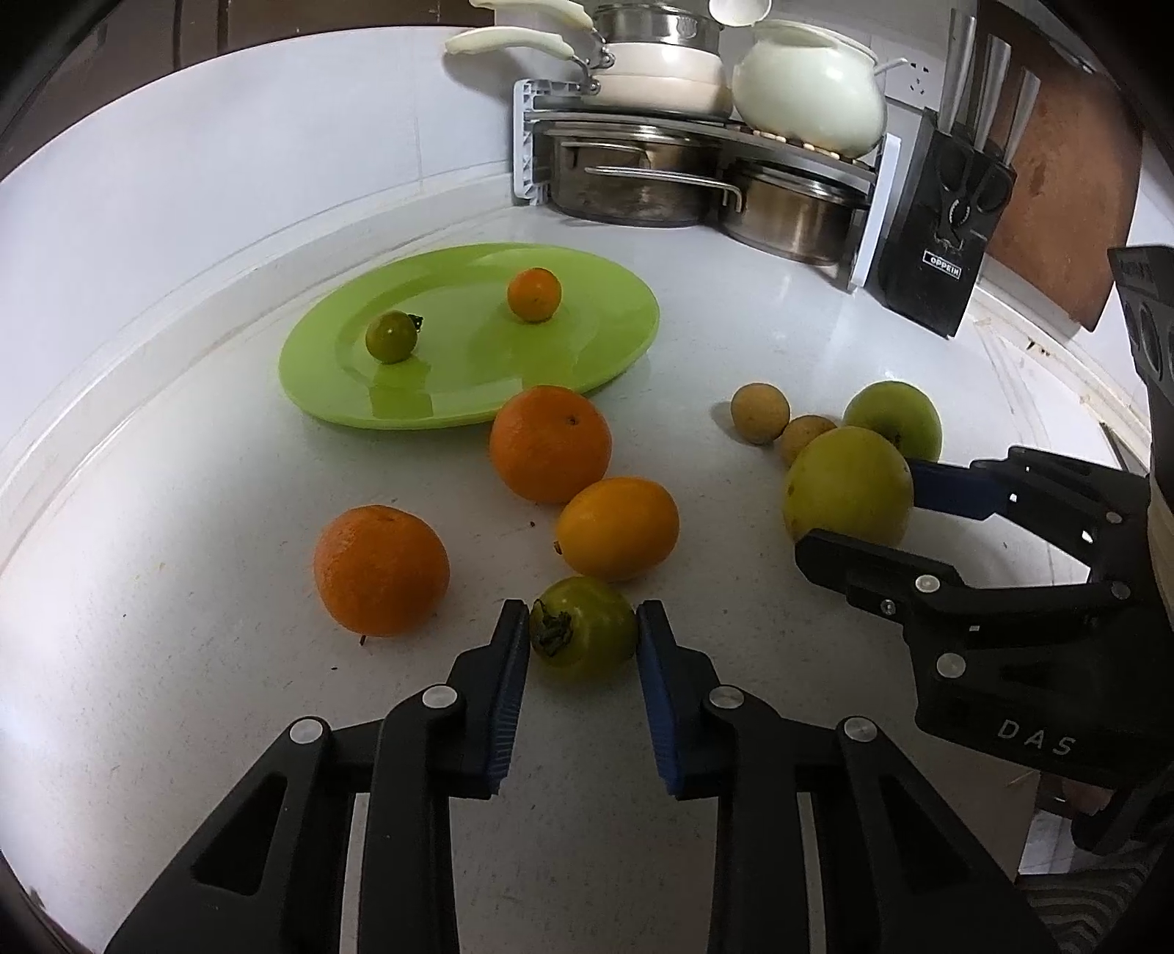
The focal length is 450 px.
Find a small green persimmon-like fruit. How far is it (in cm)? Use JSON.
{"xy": [585, 630], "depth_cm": 10.7}
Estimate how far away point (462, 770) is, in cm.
6.2
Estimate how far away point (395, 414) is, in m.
0.170
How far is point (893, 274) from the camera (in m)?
0.318
